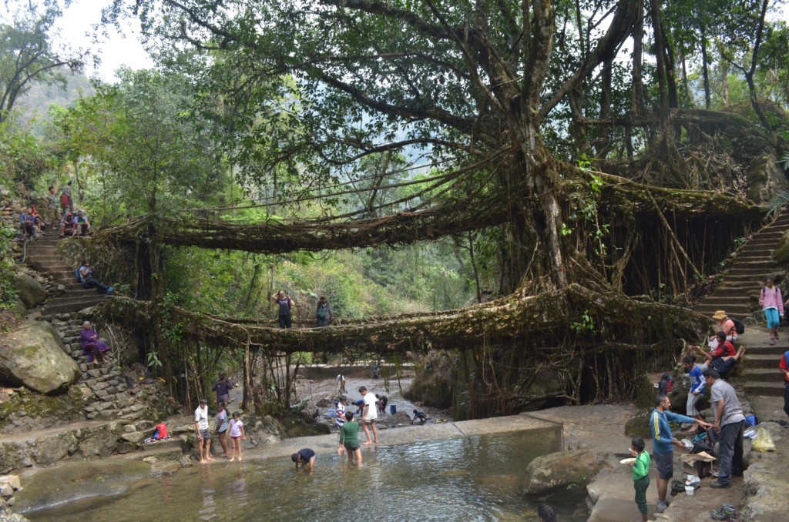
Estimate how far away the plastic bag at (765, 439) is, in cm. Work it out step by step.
Edges: (762, 427), (762, 452)
Physical span ≈ 26.4 cm
Apparent span = 452 - 427 = 25 px
Focal length ≈ 590 px
Distance from the camera = focal length · physical span / apparent span = 590 · 26.4 / 25 = 623.0 cm
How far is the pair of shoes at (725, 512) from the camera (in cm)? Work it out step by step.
Edges: (710, 513), (737, 513)
Physical span ≈ 23.7 cm
Apparent span = 737 - 710 = 27 px
Distance from the camera = focal length · physical span / apparent span = 590 · 23.7 / 27 = 517.9 cm
